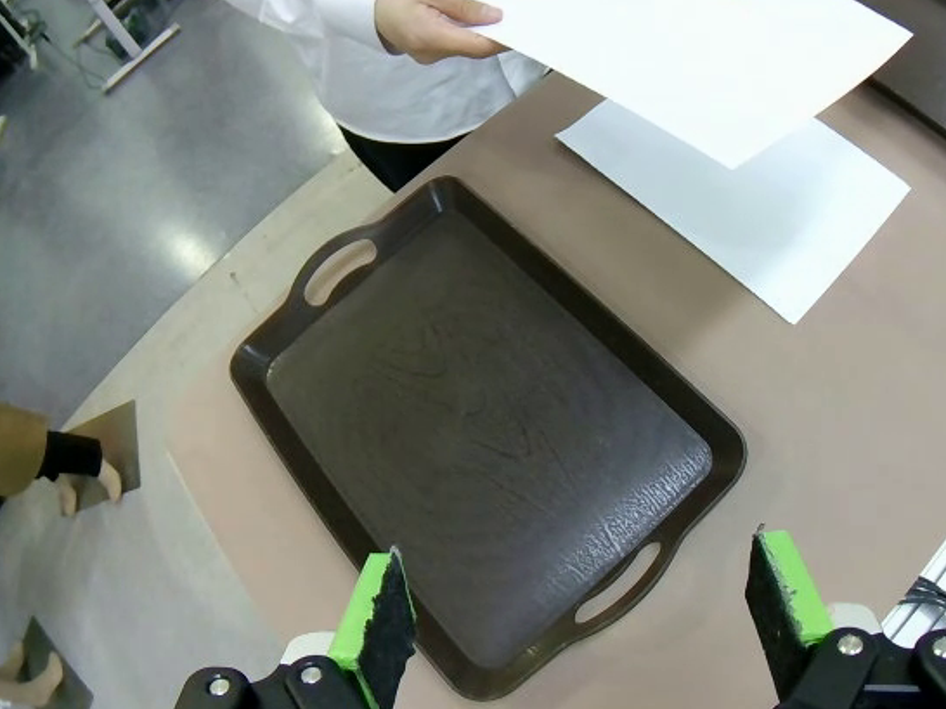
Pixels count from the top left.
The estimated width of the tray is 291 mm.
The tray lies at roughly 509 mm from the camera.
